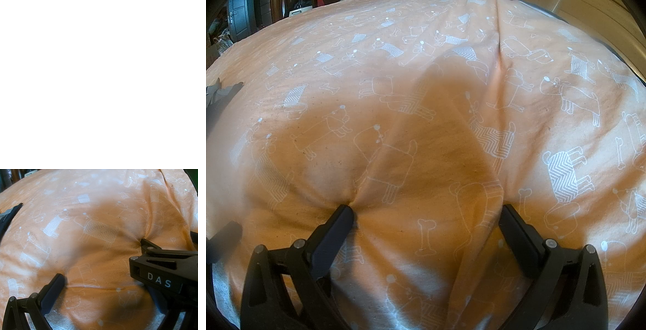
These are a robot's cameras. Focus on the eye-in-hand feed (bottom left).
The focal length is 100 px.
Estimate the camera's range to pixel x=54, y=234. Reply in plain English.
From the lens, pixel x=54, y=234 is about 107 mm away.

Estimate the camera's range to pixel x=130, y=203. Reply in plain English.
From the lens, pixel x=130, y=203 is about 127 mm away.

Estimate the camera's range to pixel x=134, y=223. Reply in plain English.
From the lens, pixel x=134, y=223 is about 107 mm away.

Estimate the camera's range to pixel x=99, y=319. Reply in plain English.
From the lens, pixel x=99, y=319 is about 71 mm away.

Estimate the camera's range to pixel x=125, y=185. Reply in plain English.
From the lens, pixel x=125, y=185 is about 157 mm away.

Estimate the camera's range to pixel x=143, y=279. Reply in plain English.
From the lens, pixel x=143, y=279 is about 62 mm away.

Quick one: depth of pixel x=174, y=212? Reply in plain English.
The distance from the camera to pixel x=174, y=212 is 100 mm.

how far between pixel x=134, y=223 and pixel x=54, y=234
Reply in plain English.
Measured point to point, pixel x=134, y=223 and pixel x=54, y=234 are 99 mm apart.

